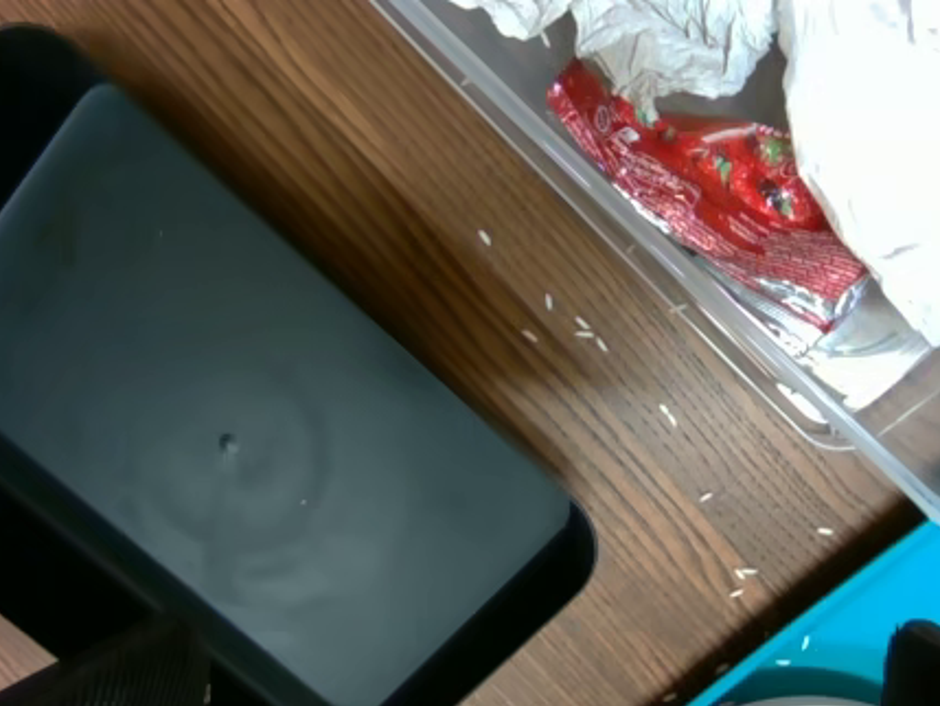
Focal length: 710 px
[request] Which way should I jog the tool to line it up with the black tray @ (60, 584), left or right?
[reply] Relative to the end effector, the black tray falls on the left.
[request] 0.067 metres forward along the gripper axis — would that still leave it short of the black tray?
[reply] Yes.
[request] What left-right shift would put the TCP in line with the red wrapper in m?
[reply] Taken left-right from the claw, the red wrapper is located 0.05 metres to the right.
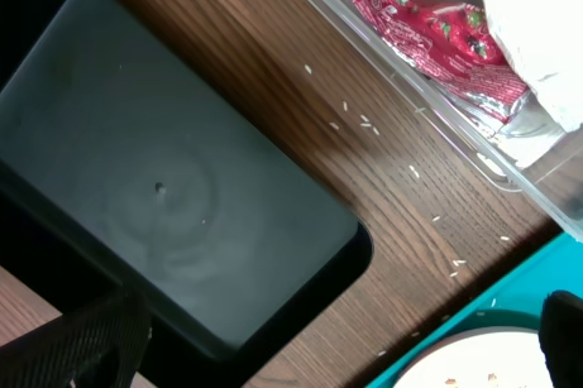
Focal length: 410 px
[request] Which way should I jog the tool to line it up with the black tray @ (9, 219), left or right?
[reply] Relative to the end effector, the black tray falls on the left.
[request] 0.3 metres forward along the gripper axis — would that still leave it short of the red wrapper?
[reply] No.
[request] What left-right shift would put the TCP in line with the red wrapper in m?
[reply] Taken left-right from the claw, the red wrapper is located 0.05 metres to the right.
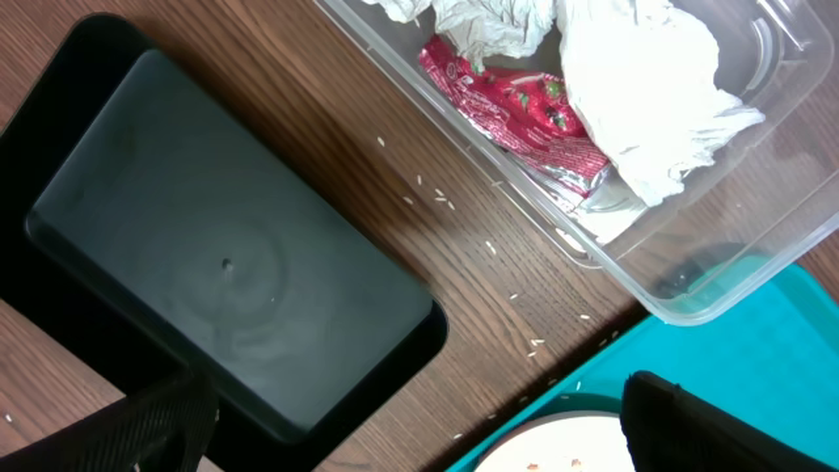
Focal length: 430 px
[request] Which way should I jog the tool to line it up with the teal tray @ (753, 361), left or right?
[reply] Relative to the end effector, the teal tray @ (753, 361) falls on the right.
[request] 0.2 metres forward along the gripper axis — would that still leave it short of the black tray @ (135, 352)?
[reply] No.
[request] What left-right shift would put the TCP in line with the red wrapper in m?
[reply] Taken left-right from the claw, the red wrapper is located 0.05 metres to the right.
